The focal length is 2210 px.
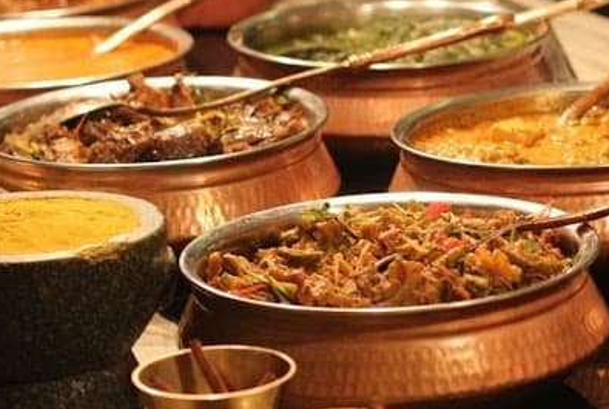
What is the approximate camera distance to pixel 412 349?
6.90 ft

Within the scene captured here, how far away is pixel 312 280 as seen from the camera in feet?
7.31

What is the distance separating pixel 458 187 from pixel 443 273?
0.36 metres

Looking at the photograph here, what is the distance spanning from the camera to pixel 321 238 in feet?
7.70

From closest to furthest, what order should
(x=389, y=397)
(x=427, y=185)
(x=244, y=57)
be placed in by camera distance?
(x=389, y=397)
(x=427, y=185)
(x=244, y=57)

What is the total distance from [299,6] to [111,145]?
2.39 ft

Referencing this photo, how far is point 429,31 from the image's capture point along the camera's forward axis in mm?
3318

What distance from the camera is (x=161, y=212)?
2.41 m

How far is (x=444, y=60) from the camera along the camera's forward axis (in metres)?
3.06

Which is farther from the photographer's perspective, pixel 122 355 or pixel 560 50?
pixel 560 50

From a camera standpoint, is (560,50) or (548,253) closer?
(548,253)

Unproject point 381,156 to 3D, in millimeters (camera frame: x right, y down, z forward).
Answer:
(106, -66, 3045)

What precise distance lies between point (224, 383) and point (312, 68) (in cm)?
103

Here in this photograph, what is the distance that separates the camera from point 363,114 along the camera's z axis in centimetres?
300

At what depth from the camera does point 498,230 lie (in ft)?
7.49

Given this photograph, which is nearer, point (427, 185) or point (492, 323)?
point (492, 323)

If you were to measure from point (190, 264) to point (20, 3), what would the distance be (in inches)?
63.9

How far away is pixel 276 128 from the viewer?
2.80m

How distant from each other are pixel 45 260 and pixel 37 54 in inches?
49.3

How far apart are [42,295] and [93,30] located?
52.1 inches

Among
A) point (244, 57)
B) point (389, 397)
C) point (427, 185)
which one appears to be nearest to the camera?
point (389, 397)

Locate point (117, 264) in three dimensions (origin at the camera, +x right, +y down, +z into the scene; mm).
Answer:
(-188, 61, 2228)

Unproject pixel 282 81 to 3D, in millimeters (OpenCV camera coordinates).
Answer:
(-28, -159, 2853)
